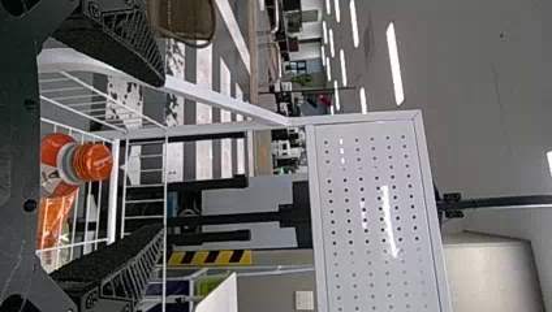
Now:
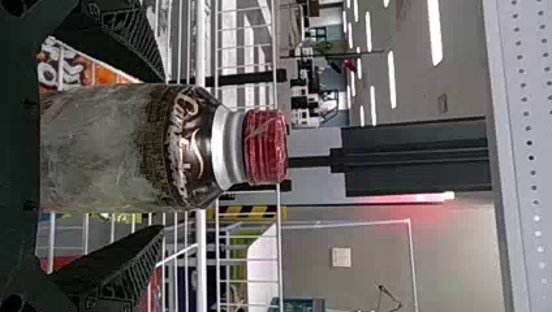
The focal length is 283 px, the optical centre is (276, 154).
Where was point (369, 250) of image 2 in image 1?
hidden
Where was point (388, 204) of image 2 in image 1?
hidden
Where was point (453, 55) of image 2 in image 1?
[413, 97]
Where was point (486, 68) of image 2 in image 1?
[310, 208]
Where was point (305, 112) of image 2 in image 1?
[285, 143]
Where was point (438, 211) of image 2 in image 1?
hidden
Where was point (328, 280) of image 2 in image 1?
out of view
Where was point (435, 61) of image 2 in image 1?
[398, 101]
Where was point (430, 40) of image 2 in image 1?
[393, 82]
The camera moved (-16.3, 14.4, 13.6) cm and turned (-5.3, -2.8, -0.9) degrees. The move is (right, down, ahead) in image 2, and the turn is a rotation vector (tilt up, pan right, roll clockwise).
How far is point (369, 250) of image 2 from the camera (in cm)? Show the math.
In image 1: hidden, so can't triangulate
Depth by eye ≈ 188.5 cm
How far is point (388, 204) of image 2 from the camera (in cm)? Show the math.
In image 1: hidden, so can't triangulate
Depth by eye ≈ 192.1 cm
